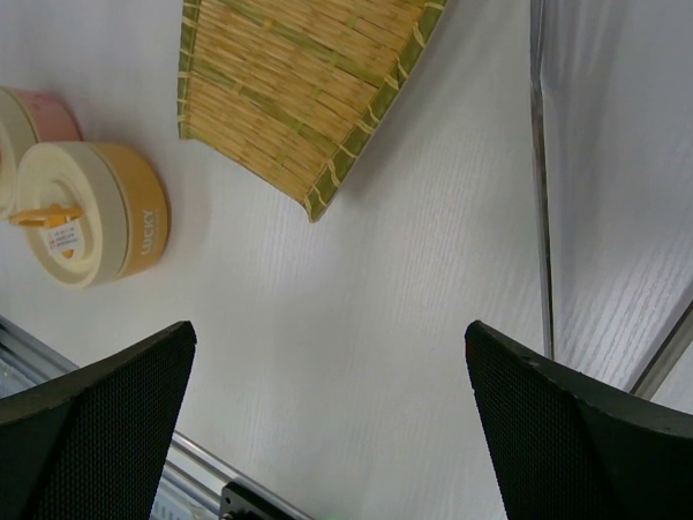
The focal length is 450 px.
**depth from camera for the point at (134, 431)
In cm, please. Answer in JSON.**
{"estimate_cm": 10.5}

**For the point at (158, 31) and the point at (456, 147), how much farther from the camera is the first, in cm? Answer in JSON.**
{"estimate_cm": 8.4}

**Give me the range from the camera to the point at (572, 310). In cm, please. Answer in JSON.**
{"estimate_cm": 24.4}

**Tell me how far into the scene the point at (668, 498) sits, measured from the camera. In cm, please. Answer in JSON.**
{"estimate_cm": 6.0}

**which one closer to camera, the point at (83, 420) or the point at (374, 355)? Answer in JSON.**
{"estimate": "point at (83, 420)"}

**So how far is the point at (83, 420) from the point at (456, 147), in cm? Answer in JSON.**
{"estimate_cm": 22.5}

